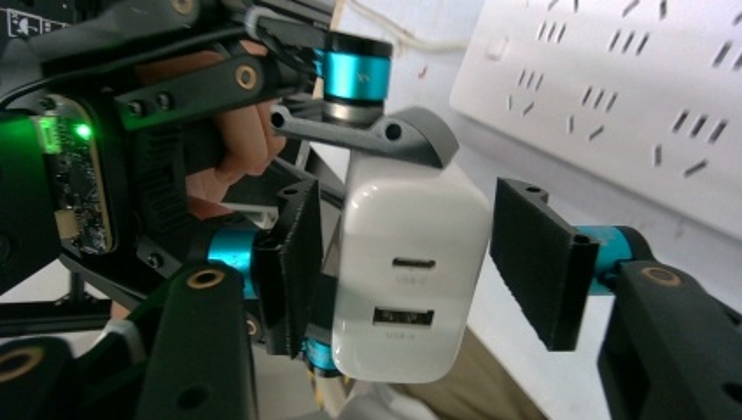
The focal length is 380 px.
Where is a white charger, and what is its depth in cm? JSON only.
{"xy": [415, 212], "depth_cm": 6.4}
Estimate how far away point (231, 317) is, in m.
0.070
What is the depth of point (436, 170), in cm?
6.8
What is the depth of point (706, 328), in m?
0.067
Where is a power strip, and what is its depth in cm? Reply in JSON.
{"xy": [599, 77], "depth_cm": 17.2}
